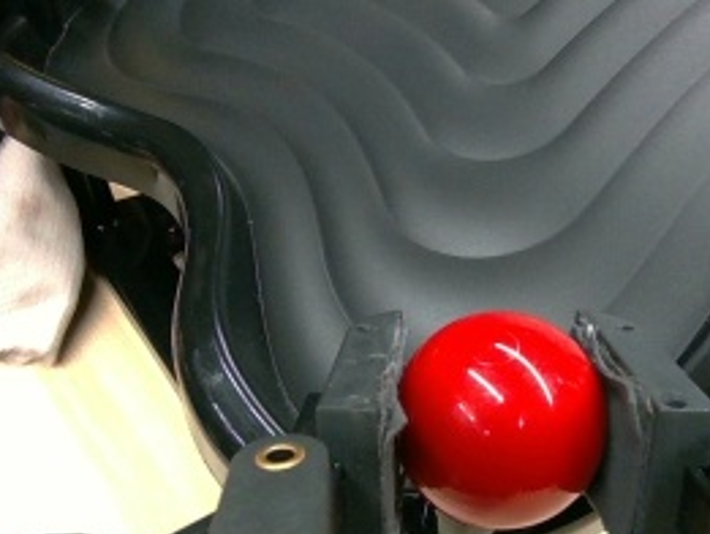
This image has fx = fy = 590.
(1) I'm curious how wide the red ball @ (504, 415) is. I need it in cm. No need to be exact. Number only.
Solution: 3
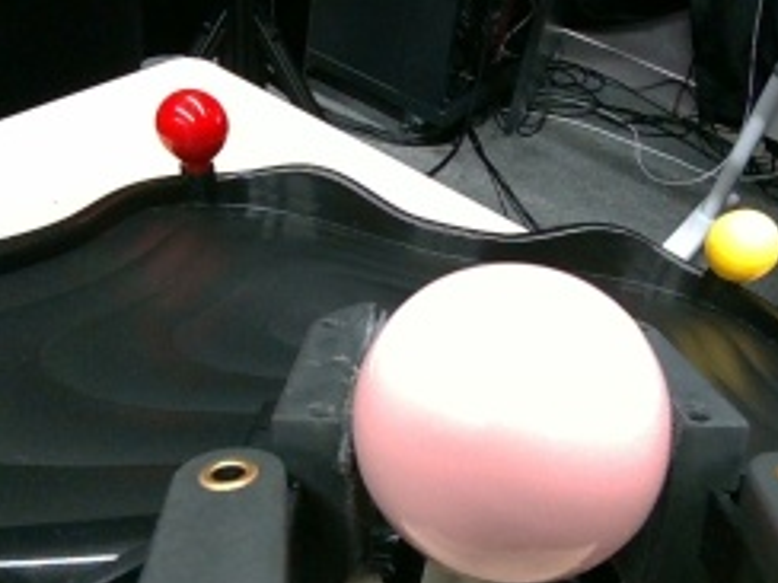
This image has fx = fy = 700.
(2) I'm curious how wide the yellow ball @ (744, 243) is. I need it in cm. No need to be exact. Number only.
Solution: 3
